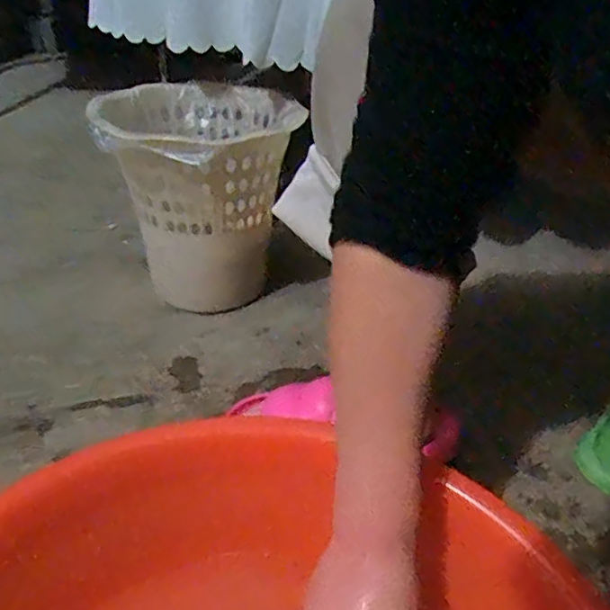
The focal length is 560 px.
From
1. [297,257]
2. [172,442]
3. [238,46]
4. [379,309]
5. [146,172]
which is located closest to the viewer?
[379,309]

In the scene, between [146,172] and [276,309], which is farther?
[276,309]

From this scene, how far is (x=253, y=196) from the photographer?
743mm

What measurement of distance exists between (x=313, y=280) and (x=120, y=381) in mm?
345

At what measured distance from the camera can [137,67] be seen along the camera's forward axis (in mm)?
973

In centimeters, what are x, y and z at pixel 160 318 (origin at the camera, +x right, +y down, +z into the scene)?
(-20.3, 1.8, 78.9)

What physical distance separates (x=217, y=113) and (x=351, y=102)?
432 mm

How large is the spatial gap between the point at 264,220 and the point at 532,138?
49.2 centimetres

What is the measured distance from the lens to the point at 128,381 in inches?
27.63

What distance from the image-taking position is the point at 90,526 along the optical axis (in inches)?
16.27

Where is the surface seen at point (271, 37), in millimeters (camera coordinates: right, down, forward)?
(-43, -342, 719)

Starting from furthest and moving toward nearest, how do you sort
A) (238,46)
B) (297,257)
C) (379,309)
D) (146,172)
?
1. (297,257)
2. (238,46)
3. (146,172)
4. (379,309)

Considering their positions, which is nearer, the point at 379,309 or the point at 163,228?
the point at 379,309

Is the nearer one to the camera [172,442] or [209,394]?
[172,442]

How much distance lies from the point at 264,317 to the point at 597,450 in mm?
456

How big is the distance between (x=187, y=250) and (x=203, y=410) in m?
0.23

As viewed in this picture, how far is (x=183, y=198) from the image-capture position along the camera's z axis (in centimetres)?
70.5

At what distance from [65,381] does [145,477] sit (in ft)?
1.00

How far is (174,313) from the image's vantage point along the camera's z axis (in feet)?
2.62

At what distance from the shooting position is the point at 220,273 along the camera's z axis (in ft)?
2.67

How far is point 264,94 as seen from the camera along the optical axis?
2.600ft

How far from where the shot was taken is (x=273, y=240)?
0.82 metres

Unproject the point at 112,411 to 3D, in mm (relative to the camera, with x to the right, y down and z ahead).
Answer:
(-227, 126, 663)
